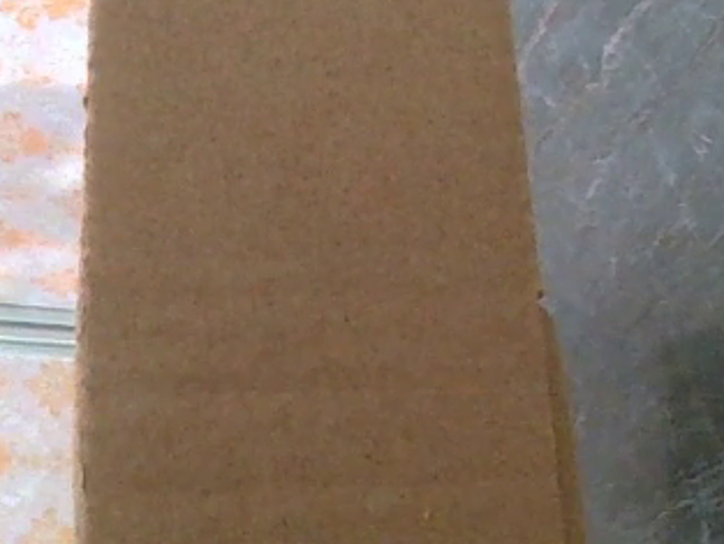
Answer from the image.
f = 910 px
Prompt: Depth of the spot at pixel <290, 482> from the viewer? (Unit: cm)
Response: Around 7.3 centimeters

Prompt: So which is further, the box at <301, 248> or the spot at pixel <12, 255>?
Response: The spot at pixel <12, 255>

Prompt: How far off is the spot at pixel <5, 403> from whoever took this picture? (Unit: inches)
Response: Around 31.8 inches

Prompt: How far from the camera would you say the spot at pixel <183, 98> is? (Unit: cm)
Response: Around 8.3 centimeters

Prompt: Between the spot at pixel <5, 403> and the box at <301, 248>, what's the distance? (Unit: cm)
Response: Around 80.3 centimeters

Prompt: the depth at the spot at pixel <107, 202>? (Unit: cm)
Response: Around 7.9 centimeters

